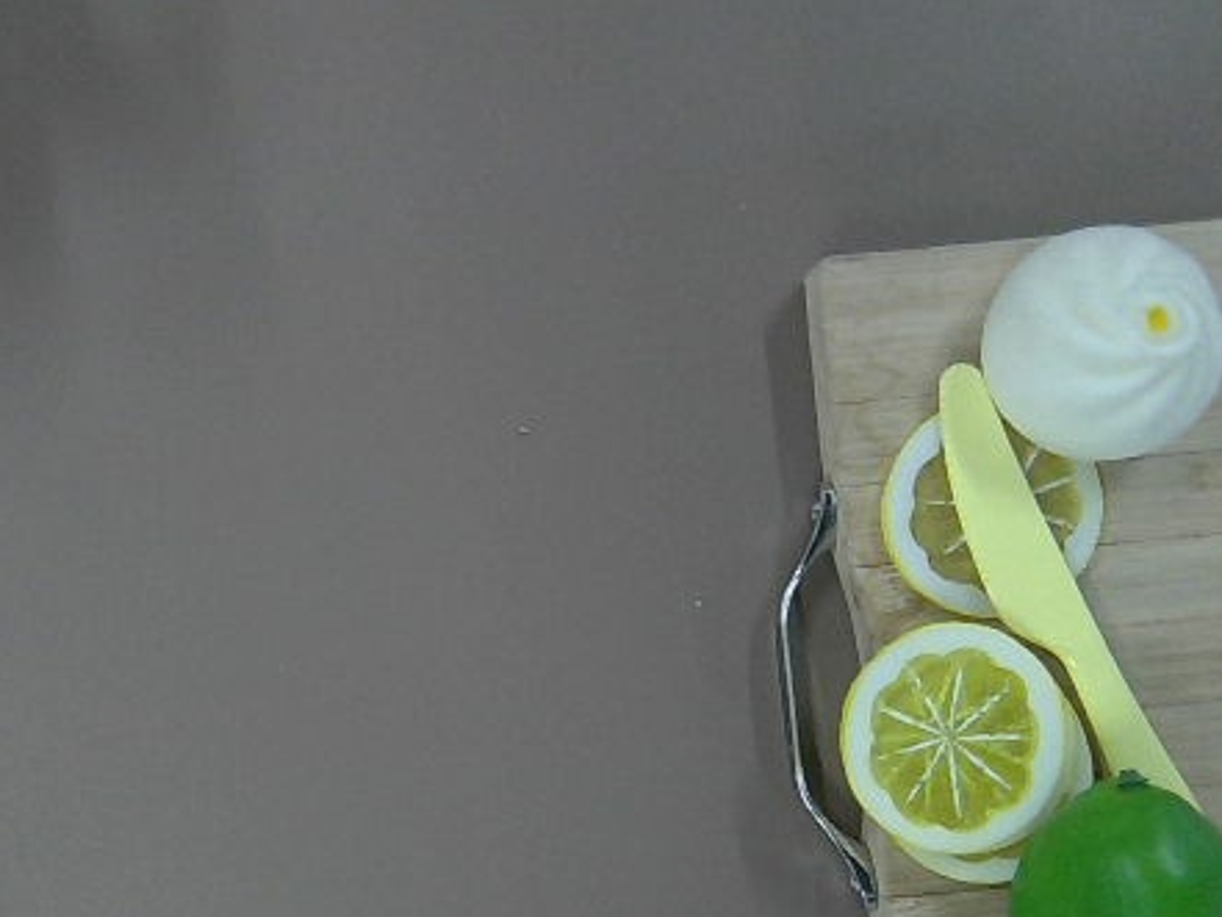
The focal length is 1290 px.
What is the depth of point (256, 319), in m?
0.367
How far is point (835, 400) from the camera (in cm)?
34.9
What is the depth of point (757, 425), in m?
0.364
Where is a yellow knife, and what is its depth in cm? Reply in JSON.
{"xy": [1021, 563], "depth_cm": 33.8}
